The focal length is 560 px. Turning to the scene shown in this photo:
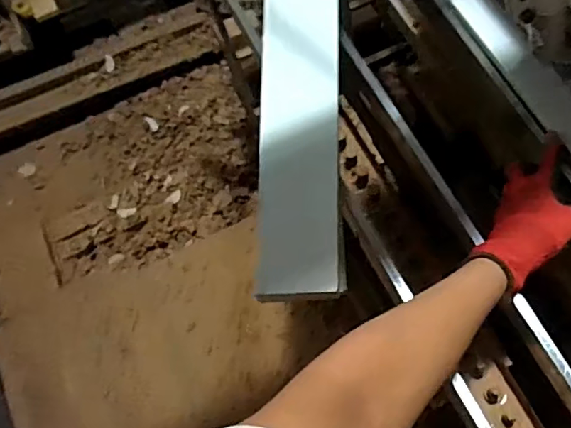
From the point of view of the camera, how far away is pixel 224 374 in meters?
1.14

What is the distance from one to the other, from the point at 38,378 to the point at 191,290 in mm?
339

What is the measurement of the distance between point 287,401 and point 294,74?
39.2 cm

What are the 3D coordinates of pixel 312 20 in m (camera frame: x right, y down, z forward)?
(0.035, -0.214, 0.649)

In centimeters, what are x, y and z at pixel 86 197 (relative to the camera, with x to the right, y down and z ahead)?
(-53.1, -3.6, 165.6)

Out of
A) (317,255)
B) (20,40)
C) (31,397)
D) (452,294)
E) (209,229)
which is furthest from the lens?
(20,40)

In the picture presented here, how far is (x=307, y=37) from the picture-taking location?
25.25 inches

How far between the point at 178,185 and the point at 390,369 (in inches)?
49.23

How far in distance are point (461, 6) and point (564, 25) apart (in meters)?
0.14

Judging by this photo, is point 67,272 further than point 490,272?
Yes

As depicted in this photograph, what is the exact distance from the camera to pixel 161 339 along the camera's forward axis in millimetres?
1203

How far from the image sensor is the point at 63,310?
4.269 ft

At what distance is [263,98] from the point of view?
2.032 ft

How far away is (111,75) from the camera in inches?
67.60

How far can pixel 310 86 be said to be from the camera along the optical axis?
0.61m

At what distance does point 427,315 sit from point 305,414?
135mm

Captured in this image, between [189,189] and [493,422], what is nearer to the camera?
[493,422]

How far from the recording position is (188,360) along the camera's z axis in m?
1.17

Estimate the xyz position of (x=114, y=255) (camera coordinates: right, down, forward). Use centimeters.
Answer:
(-41.7, 11.3, 149.2)

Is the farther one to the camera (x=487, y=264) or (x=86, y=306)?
(x=86, y=306)

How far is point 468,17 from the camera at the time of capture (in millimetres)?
666

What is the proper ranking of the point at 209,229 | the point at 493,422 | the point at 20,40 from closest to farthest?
the point at 493,422
the point at 209,229
the point at 20,40

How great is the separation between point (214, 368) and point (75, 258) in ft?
1.83
